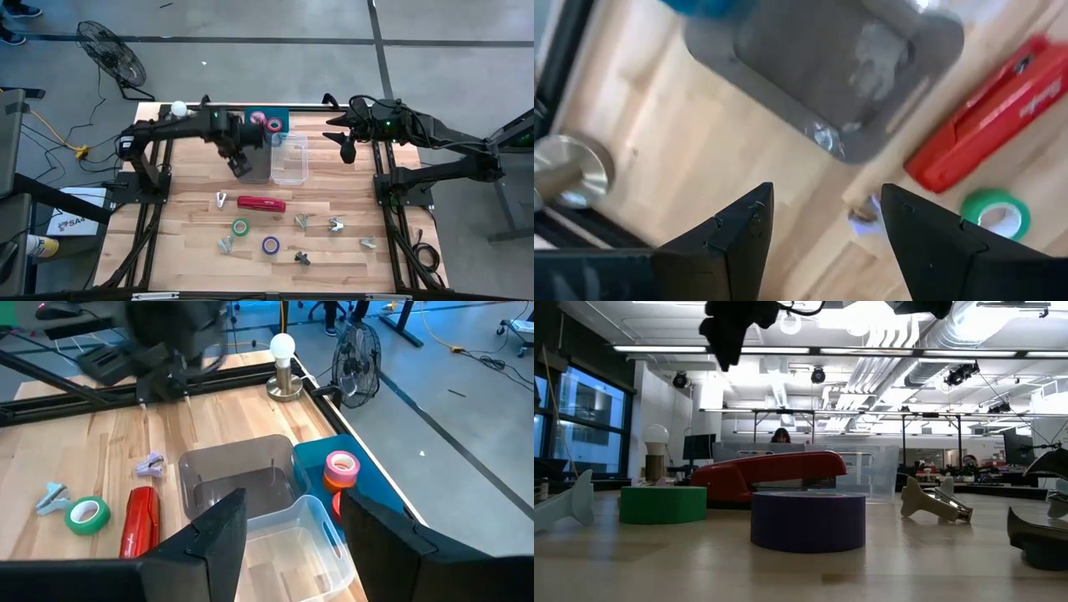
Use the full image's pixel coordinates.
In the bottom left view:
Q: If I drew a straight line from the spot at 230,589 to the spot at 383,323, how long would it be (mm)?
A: 3774mm.
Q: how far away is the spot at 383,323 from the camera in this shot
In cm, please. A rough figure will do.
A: 321cm.
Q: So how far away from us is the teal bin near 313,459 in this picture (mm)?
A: 543mm.
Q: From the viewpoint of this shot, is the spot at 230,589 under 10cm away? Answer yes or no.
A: Yes.
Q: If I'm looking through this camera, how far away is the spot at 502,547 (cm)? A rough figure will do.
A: 135cm.
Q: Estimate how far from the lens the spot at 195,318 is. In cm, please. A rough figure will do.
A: 26cm.
